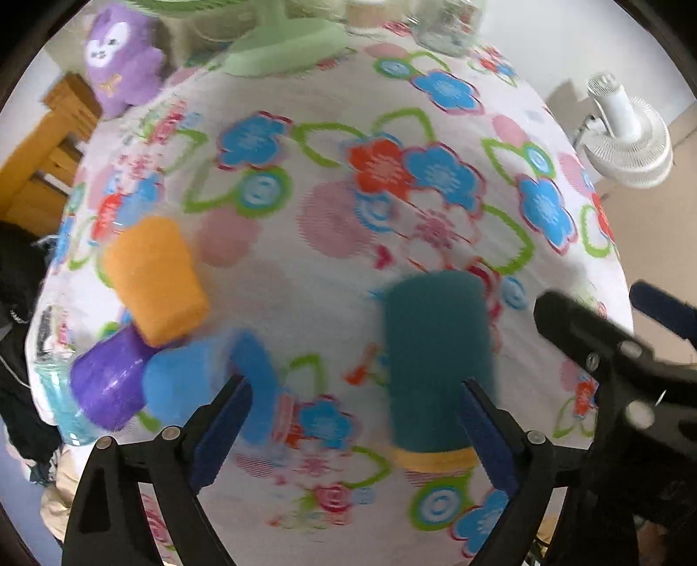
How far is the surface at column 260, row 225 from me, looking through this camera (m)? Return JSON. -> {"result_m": 0.198}
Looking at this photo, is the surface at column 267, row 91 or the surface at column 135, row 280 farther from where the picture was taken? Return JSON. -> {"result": "surface at column 267, row 91"}
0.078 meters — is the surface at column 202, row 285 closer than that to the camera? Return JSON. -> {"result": false}
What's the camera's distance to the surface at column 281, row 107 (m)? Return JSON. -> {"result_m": 0.229}
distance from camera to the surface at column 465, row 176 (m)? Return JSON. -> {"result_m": 0.211}
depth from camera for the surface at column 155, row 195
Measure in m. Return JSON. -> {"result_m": 0.209}
